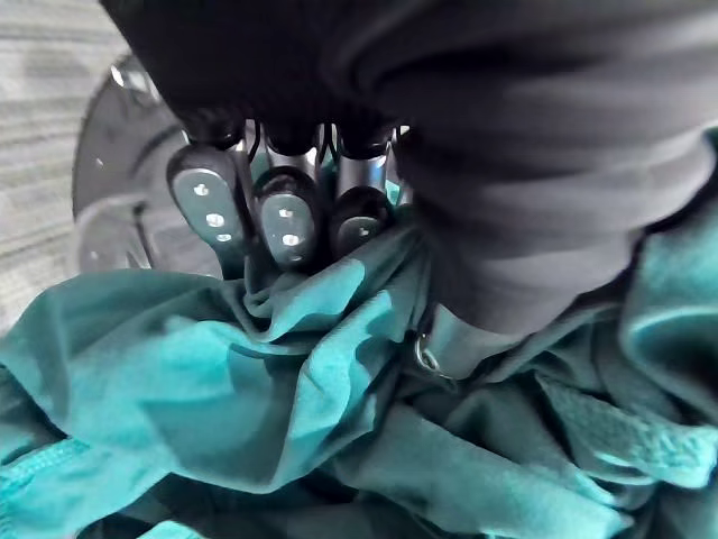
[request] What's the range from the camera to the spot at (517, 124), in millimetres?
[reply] Somewhere near 50 millimetres.
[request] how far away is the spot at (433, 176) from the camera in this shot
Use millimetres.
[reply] I'd estimate 65 millimetres.
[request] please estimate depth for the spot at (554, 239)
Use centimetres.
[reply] About 6.4 centimetres.
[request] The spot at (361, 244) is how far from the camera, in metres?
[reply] It's about 0.095 metres away.
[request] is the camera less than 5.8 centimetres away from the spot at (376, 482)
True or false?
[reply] False.
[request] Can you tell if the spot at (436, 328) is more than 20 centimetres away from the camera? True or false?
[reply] False.
